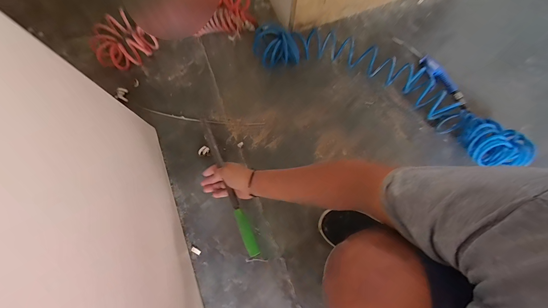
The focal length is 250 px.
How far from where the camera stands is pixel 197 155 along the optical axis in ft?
2.093

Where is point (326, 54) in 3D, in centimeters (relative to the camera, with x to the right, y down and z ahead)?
(15.3, -28.9, 71.4)

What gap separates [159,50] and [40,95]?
0.440 metres

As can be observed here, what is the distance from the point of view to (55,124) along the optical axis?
36.6 cm

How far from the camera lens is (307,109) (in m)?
0.686

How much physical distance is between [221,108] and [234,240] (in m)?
0.352

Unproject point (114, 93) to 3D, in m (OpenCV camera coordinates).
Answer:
(-0.441, -0.167, 0.679)

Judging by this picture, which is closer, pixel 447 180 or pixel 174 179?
pixel 447 180

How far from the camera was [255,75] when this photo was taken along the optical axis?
2.301 ft

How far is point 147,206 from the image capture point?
1.677 feet

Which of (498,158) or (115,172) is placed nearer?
(115,172)

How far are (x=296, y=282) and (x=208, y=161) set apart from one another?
36.3cm

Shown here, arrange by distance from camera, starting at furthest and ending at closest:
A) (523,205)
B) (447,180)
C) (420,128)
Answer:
(420,128), (447,180), (523,205)

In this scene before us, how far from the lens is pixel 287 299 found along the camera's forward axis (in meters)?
0.569

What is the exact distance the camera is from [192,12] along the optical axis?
0.698 m

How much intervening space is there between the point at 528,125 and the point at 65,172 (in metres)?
1.336

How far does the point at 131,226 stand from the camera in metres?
0.478

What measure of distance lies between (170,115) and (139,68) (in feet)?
0.570

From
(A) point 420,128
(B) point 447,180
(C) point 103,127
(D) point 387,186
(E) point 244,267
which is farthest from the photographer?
(A) point 420,128

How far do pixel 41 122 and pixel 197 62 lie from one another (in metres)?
0.439

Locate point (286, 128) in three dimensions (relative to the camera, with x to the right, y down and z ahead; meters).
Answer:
(0.033, -0.069, 0.662)

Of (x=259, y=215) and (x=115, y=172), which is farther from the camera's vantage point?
(x=259, y=215)

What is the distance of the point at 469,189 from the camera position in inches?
8.44
